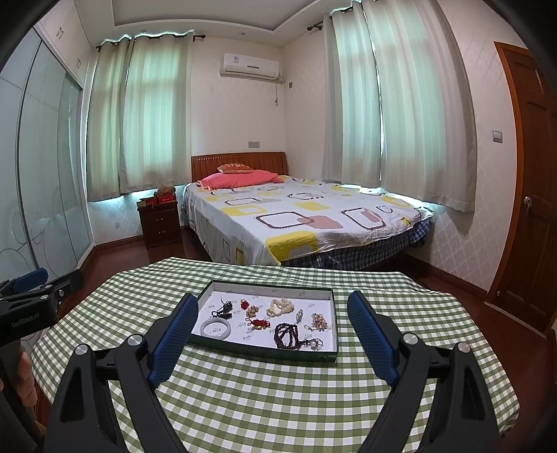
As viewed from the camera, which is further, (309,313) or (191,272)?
(191,272)

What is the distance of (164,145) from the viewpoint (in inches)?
84.86

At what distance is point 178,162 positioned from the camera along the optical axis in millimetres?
2281

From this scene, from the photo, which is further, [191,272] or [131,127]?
[131,127]

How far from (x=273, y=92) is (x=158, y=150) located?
1852 millimetres

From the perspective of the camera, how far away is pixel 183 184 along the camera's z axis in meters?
2.38

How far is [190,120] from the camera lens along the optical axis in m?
2.28

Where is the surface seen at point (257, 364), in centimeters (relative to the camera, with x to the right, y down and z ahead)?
(-2.7, 23.7, 35.6)

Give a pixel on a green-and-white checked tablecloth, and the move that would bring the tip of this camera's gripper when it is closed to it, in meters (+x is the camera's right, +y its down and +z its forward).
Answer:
(278, 400), offset (0.011, 0.229, 0.151)

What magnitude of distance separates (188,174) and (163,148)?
18.29 inches

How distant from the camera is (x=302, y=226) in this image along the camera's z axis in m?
0.90

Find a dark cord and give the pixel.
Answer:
(224, 308)

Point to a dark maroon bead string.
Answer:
[287,330]

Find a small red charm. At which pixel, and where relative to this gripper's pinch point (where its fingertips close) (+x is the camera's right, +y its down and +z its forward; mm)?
(244, 304), offset (-70, 129, 401)

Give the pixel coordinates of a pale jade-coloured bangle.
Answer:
(216, 328)

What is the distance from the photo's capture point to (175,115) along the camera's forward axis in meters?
2.06

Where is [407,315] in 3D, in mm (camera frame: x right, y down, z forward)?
(350, 194, 444)

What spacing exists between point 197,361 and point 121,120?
2.62 meters

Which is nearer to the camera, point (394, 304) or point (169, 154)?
point (394, 304)

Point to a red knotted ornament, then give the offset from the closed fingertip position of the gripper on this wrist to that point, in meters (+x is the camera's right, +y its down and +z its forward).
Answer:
(259, 324), offset (-0.027, 0.152, 0.324)

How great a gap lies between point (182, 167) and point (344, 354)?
2544 millimetres

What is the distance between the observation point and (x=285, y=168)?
3086 mm

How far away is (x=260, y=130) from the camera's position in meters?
2.79
